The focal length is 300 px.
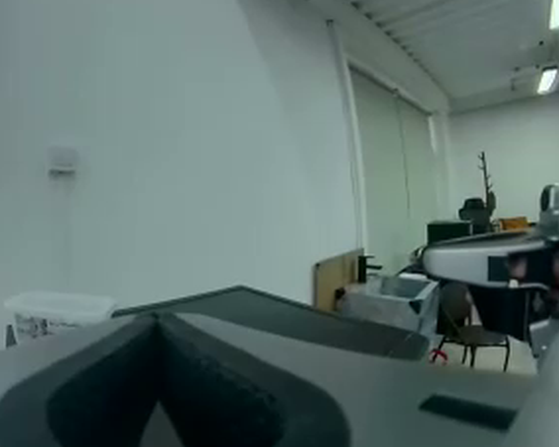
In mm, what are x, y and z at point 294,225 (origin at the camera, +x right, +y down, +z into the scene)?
(79, 11, 1683)

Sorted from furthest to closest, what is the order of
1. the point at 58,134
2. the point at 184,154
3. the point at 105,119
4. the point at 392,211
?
the point at 392,211 → the point at 184,154 → the point at 105,119 → the point at 58,134

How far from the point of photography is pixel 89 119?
2.625ft

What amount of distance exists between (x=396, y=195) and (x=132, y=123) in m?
2.760

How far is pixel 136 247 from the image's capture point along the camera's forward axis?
979 mm

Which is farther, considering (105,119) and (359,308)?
(359,308)

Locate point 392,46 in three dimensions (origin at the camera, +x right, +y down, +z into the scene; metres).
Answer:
(1.256, -1.674, 2.829)

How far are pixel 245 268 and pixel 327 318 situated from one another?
0.802 meters

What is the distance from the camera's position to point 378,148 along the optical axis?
2.795 m

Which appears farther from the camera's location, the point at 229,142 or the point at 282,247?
the point at 282,247

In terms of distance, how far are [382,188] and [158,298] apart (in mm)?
2320

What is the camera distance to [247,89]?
4.543 feet

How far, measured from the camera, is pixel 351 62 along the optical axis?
2.388m

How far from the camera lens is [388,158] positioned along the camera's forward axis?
117.35 inches

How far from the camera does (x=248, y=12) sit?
1.407 metres

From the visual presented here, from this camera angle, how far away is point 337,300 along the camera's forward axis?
2119mm

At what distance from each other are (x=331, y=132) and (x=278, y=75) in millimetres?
582

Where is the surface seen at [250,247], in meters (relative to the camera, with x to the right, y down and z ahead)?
(-0.128, 0.111, 1.427)

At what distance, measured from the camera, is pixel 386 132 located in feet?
9.752

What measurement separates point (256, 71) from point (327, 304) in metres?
1.464

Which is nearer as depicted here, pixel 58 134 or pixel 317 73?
pixel 58 134

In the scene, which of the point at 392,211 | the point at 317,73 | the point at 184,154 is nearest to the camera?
the point at 184,154

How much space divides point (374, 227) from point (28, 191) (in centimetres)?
257.1
